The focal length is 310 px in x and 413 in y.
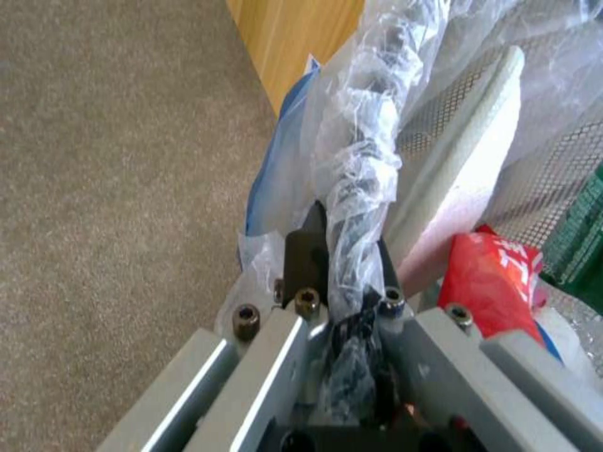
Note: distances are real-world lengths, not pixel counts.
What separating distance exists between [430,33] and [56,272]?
41.2 cm

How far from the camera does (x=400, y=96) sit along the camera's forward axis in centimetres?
10.8

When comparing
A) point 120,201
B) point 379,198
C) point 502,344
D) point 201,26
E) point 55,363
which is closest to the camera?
point 502,344

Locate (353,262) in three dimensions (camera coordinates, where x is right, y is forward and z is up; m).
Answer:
(0.017, 0.098, -0.008)

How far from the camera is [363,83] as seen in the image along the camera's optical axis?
4.14 inches

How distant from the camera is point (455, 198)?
0.430 ft

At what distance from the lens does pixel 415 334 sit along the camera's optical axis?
0.276 ft

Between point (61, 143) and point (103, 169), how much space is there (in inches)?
2.11

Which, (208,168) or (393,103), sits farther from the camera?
(208,168)

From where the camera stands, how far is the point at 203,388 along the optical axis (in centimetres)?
7.4

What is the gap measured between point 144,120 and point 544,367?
480mm

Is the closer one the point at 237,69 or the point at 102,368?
the point at 102,368

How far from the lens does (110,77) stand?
43.3 cm

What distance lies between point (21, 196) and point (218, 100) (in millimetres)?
271

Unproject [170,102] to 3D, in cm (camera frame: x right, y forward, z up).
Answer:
(-19.6, 46.0, 14.1)

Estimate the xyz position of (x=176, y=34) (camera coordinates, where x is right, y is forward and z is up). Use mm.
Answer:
(-203, 495, 235)

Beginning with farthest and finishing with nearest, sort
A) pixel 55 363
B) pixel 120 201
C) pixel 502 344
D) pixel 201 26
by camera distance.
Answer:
pixel 201 26
pixel 120 201
pixel 55 363
pixel 502 344

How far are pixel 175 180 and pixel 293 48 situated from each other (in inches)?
8.54

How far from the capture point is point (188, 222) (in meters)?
0.418

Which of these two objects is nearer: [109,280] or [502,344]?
[502,344]

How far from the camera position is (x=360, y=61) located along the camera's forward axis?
10.6 cm

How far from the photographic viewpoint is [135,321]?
1.190ft

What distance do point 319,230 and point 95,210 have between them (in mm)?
373
